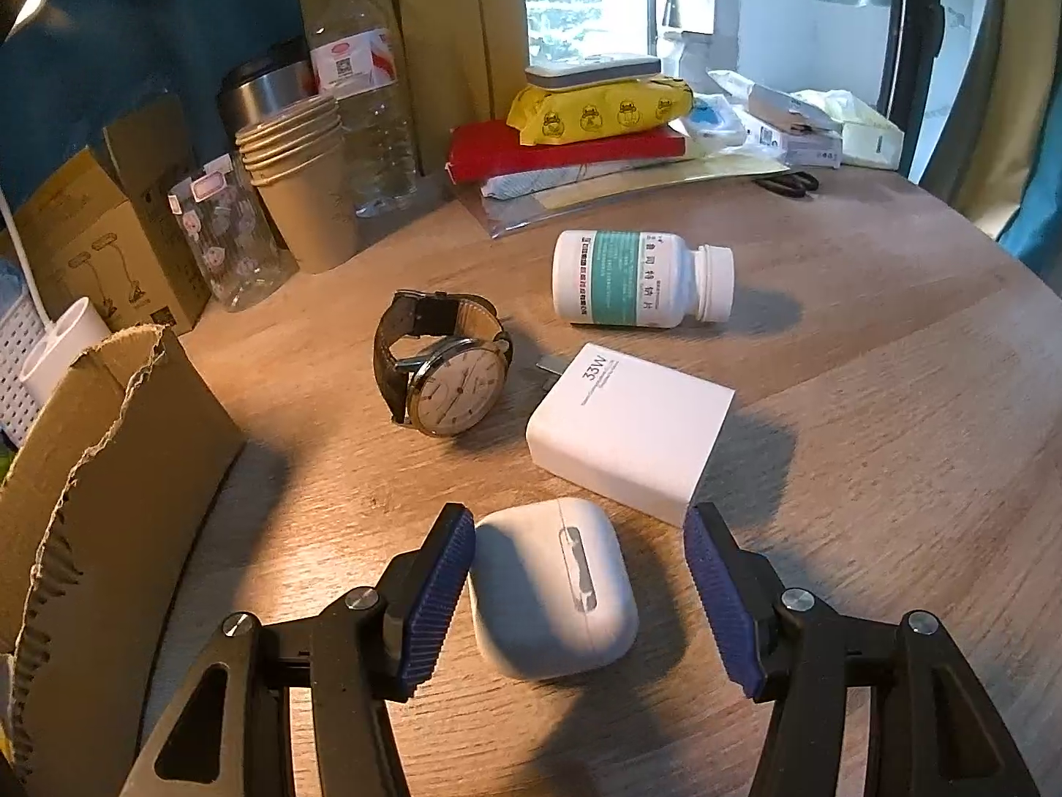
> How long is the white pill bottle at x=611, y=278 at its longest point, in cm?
Estimated 7.7 centimetres.
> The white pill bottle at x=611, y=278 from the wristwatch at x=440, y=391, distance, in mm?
Approximately 82 millimetres.
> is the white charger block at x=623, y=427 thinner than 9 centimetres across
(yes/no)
Yes
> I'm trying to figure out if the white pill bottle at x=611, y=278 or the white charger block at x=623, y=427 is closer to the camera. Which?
The white charger block is closer to the camera.
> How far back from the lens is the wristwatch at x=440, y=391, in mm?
Estimated at 151 millimetres.
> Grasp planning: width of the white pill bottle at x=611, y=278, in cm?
Around 4.1 centimetres, I'd say.
